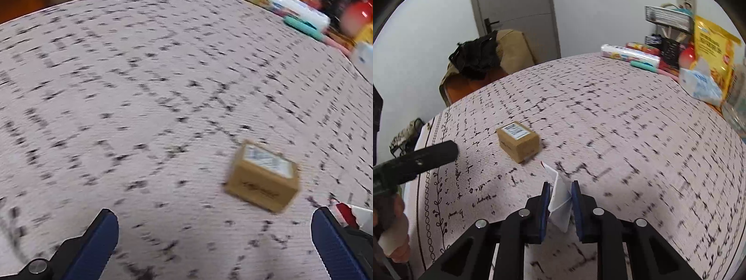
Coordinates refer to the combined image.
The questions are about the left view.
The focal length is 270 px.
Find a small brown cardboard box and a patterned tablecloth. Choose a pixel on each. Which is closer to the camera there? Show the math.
Small brown cardboard box: at (263, 180), depth ≈ 17.1 cm
Patterned tablecloth: at (82, 103), depth ≈ 19.2 cm
Comparison: 17.1 < 19.2
Answer: small brown cardboard box
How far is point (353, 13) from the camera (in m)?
0.604
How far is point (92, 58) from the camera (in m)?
0.230
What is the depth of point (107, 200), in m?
0.152
